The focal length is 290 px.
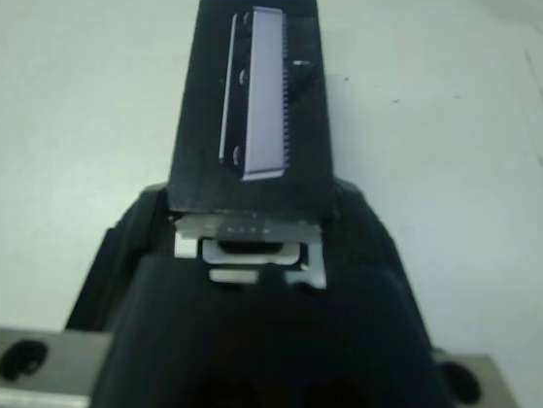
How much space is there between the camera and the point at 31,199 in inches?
5.60

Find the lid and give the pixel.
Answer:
(254, 101)

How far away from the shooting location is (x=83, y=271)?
135 millimetres

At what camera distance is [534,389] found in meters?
0.140

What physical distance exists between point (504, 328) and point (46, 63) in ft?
0.958

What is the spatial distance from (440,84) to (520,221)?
0.294 feet

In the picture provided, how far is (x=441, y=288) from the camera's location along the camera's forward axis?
150 millimetres

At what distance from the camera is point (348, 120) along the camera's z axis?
0.171 m

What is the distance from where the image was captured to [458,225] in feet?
0.522

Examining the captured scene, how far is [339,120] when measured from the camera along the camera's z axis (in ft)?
0.559

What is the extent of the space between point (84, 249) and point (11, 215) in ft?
0.150

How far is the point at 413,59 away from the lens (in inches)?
7.33

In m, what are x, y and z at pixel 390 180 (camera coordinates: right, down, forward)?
(0.064, -0.013, 0.163)

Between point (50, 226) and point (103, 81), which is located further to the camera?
point (103, 81)

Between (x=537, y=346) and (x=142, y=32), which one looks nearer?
(x=537, y=346)

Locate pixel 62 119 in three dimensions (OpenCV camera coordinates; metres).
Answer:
(-0.120, -0.049, 0.156)
